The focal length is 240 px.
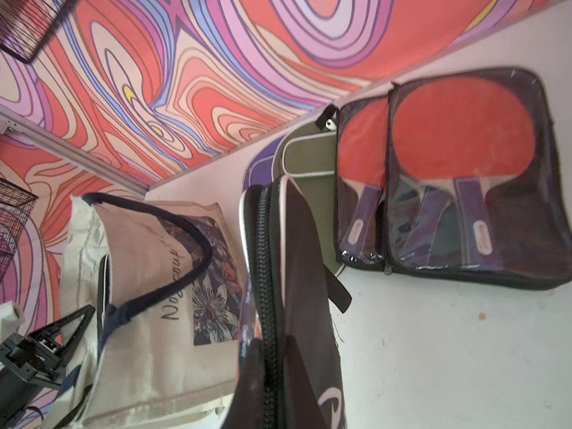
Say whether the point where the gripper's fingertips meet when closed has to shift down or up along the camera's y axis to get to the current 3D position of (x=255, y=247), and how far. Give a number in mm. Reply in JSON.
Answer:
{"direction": "up", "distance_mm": 38}

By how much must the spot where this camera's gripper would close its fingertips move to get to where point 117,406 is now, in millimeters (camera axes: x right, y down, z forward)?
(-133, 97, 94)

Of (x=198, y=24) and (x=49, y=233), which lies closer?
(x=198, y=24)

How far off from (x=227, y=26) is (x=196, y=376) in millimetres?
496

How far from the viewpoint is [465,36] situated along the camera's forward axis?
1.428ft

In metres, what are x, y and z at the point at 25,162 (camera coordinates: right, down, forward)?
(-0.667, -0.123, 0.569)

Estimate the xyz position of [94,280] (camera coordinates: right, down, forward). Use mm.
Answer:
(-359, 114, 425)

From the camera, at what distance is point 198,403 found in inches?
9.23

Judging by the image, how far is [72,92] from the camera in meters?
0.512

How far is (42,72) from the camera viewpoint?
471 mm

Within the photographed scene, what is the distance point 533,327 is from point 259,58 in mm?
534

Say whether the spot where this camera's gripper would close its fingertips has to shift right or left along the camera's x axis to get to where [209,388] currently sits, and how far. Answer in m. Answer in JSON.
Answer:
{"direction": "left", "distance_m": 0.078}

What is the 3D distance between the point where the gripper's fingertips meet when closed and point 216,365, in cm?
22.6

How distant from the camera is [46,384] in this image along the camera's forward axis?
0.311 m

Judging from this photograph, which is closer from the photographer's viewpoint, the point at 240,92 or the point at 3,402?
the point at 3,402

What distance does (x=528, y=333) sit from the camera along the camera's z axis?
0.868ft

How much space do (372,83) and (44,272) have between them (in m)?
0.878

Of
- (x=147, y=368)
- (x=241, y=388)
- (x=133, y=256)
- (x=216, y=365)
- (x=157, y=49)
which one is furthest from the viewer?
(x=157, y=49)

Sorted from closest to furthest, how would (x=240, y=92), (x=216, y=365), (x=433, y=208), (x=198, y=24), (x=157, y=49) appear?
(x=216, y=365)
(x=433, y=208)
(x=198, y=24)
(x=157, y=49)
(x=240, y=92)

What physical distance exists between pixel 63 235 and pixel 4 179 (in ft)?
0.558

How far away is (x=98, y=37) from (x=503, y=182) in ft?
2.197

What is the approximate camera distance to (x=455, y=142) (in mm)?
327

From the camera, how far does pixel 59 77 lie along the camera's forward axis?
0.481 metres

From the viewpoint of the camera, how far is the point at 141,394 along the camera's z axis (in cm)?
20.4

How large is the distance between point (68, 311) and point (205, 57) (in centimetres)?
49.0

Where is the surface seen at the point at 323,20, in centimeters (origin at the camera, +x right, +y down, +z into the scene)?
(6.1, -30.6, 41.2)

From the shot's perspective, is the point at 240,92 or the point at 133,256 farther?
the point at 240,92
